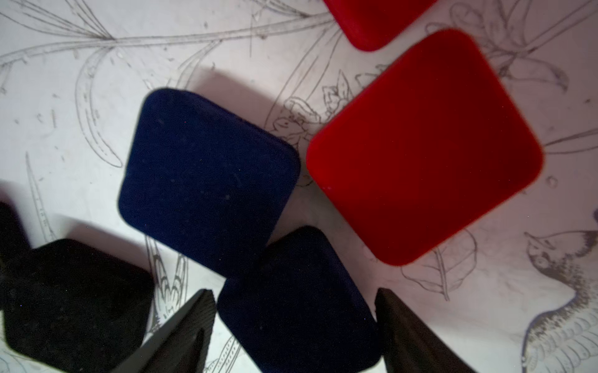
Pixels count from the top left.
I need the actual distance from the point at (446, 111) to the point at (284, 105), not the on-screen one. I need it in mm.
57
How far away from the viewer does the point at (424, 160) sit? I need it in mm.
65
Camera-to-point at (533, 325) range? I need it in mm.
101
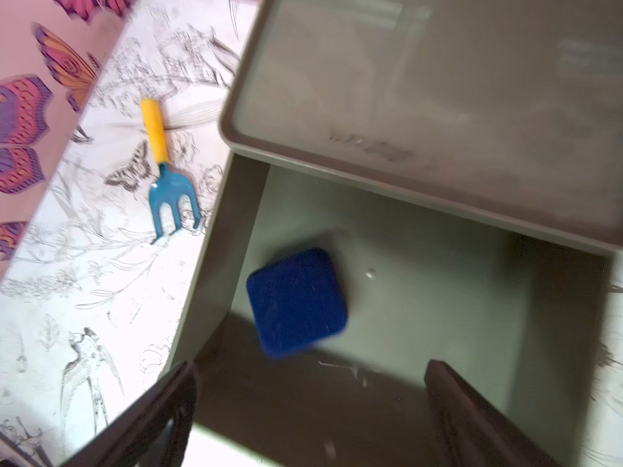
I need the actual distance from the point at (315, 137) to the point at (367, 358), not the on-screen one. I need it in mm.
136
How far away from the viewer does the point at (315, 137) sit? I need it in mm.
137
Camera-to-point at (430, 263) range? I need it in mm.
177
